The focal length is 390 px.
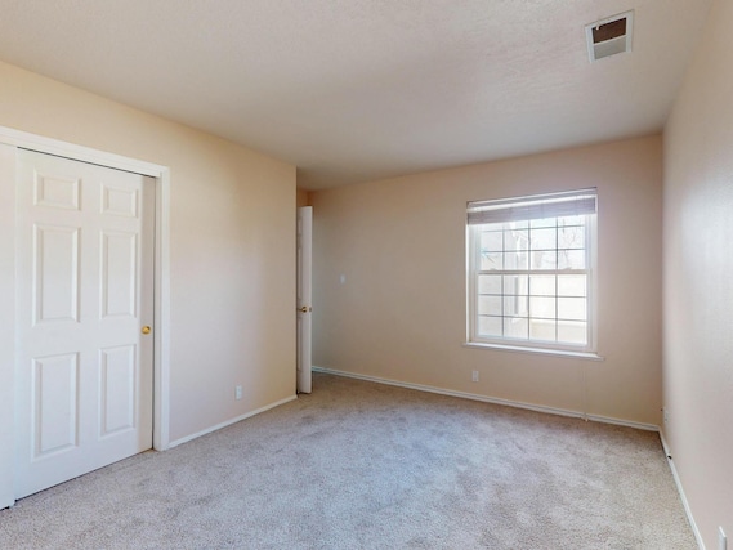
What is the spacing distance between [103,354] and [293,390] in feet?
6.40

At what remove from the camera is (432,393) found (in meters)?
4.39

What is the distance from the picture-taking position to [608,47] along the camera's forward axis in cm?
204

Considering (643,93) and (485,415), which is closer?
(643,93)

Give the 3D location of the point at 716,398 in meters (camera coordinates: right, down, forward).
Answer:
(1.47, 0.52, 1.66)

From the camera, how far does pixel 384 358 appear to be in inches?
191

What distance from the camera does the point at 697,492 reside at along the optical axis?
198 cm

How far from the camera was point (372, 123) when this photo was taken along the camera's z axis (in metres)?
3.04

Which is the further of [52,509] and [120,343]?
[120,343]

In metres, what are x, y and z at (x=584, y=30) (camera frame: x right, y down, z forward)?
(1.06, -1.19, 1.91)

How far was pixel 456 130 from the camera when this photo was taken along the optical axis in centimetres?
320

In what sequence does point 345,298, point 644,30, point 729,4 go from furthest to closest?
point 345,298 > point 644,30 > point 729,4

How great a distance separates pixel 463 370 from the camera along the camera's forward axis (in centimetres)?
425

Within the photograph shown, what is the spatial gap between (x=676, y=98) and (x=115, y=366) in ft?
13.8

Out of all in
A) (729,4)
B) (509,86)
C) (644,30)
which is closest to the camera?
(729,4)

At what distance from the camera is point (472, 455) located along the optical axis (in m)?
2.86

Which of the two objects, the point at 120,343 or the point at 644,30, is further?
the point at 120,343

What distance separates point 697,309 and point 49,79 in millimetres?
3874

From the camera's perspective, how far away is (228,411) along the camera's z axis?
347cm

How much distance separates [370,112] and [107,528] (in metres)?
2.97

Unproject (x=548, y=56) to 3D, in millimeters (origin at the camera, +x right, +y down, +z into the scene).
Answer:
(986, -1190, 2132)

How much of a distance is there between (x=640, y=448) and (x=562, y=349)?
3.42 feet

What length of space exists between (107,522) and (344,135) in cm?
304
